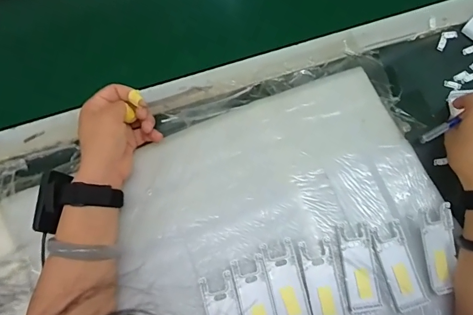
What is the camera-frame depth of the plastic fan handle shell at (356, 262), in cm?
44.0
